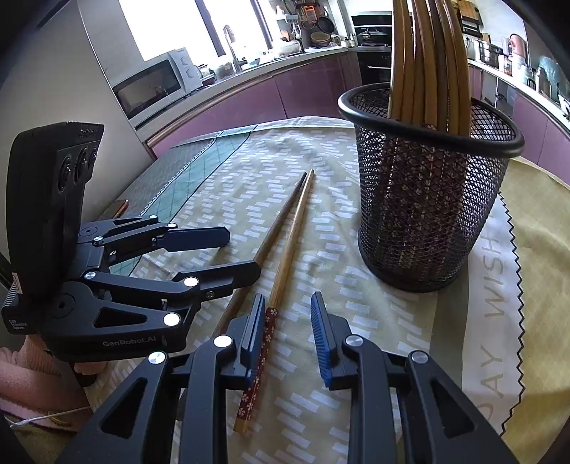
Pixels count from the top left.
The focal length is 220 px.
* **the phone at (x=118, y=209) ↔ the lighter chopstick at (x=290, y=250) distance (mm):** 349
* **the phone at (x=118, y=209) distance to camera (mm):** 306
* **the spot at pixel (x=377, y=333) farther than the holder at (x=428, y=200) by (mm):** 36
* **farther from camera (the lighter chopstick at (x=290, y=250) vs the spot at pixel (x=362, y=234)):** lighter chopstick at (x=290, y=250)
